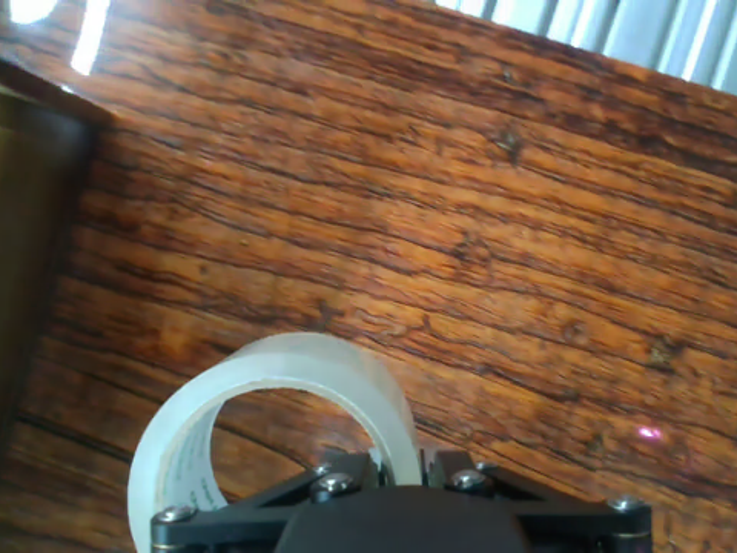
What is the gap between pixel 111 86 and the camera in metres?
0.488

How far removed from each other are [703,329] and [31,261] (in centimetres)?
45.6

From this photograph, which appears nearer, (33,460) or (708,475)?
(708,475)

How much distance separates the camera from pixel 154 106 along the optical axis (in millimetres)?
487

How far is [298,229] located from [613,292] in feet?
0.726

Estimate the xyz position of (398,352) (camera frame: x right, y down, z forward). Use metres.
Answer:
(0.021, 0.052, 0.478)

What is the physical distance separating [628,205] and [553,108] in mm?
85

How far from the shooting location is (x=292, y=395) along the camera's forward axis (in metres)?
0.482

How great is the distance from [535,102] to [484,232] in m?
0.096

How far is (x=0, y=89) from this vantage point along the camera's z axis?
0.452 meters

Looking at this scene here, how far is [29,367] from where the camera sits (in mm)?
493

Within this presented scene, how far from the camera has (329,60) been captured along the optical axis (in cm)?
47.9

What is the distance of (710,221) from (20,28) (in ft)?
1.608

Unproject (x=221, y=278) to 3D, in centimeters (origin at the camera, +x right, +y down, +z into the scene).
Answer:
(-10.0, 0.2, 48.5)

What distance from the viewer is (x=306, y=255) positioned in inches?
18.95

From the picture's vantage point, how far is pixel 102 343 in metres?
0.490

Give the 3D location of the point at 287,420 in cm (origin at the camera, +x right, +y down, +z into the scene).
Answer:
(-5.5, 9.9, 48.3)

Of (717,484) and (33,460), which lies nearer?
(717,484)

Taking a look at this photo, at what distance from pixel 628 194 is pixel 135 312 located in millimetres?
348

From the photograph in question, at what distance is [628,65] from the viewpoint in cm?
46.7
